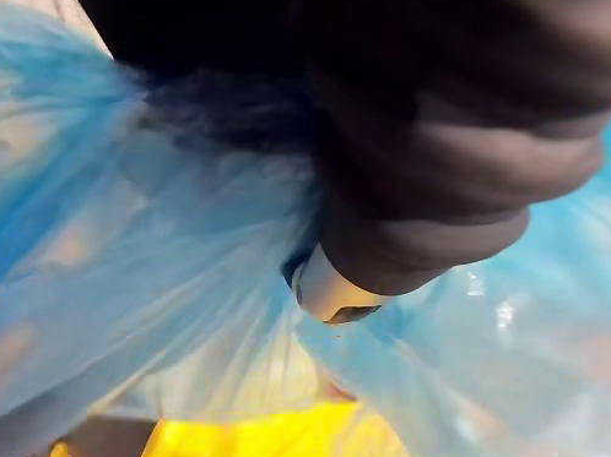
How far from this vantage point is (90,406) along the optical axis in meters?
0.123

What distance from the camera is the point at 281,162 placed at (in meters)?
0.107

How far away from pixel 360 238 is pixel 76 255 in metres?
0.089

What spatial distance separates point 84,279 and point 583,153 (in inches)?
5.04

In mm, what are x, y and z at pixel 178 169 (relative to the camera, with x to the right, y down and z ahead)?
(-37, -17, 114)

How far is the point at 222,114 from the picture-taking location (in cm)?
11.0

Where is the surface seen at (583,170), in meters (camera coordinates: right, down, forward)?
(0.044, -0.009, 0.057)

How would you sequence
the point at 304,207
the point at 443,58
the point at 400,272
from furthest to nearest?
the point at 304,207
the point at 400,272
the point at 443,58

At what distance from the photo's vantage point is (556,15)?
0.038 meters

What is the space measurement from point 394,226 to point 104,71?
0.352ft

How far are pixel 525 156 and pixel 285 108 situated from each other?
6.9 centimetres

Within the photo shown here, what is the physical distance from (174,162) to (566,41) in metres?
0.100

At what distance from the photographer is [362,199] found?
73mm

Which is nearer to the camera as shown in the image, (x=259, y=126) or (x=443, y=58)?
(x=443, y=58)

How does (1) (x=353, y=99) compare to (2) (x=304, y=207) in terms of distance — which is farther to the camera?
(2) (x=304, y=207)

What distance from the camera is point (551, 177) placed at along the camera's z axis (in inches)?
2.18

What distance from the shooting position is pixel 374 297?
0.089 meters

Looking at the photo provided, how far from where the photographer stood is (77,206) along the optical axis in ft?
0.390

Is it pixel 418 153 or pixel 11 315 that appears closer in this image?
pixel 418 153

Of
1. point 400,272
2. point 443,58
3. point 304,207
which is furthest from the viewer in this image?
point 304,207

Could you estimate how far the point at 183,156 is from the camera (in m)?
0.113

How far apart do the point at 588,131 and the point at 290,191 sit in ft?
0.239

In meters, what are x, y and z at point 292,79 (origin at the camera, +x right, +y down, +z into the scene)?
(-0.003, -0.041, 0.104)
